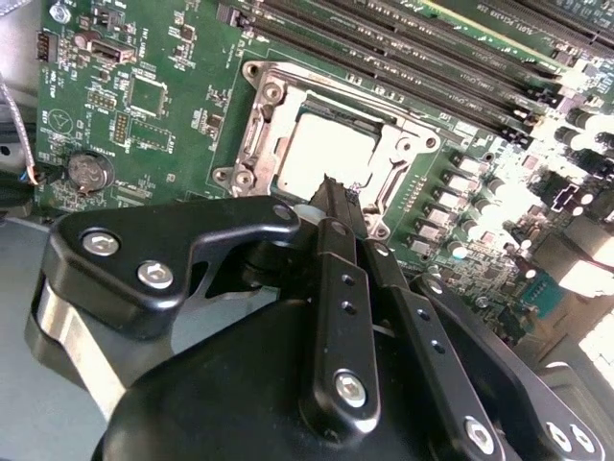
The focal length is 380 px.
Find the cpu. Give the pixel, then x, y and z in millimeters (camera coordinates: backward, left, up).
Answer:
[322, 153], at (-188, -8, 37)

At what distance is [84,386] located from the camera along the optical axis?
0.077 metres

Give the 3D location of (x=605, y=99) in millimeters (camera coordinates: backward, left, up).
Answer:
(-181, -144, 62)

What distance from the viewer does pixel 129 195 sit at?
0.211 m

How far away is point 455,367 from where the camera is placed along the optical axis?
0.079 metres

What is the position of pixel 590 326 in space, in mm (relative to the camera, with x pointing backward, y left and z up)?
(-203, -154, -53)

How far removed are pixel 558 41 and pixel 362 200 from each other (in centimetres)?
11.5

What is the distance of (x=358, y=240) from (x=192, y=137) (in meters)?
0.113

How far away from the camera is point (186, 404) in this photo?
0.056m

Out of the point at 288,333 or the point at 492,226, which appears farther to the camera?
the point at 492,226

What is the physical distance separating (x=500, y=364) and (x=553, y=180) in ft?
0.475

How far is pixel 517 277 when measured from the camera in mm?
232

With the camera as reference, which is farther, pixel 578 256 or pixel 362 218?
pixel 578 256

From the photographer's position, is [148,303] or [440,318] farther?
[440,318]

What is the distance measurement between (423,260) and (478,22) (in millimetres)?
126

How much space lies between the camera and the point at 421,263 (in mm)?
227

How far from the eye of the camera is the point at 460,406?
6.9 cm

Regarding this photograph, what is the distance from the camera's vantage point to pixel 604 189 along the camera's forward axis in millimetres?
200
